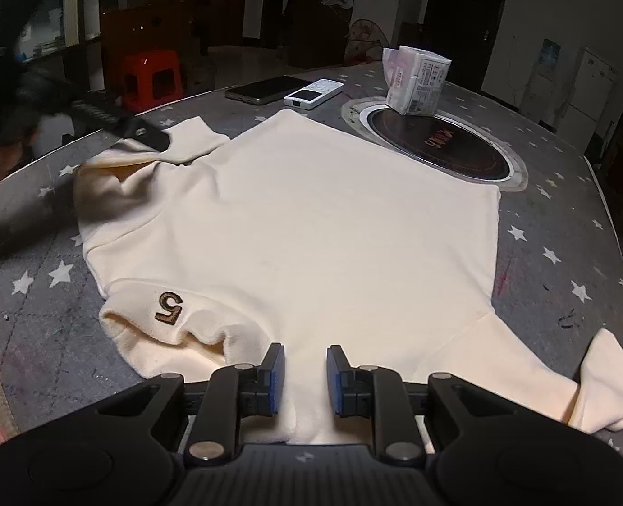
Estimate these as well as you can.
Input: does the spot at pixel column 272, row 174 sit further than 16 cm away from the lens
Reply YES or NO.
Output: YES
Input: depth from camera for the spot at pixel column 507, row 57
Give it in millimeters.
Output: approximately 3339 mm
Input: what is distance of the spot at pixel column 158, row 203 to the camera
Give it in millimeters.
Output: approximately 247 mm
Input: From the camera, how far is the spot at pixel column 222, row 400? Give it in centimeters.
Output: approximately 7.4 cm
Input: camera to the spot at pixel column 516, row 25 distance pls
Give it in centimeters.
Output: approximately 300.1 cm
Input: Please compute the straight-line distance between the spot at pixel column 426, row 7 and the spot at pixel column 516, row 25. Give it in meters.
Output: approximately 1.267 m
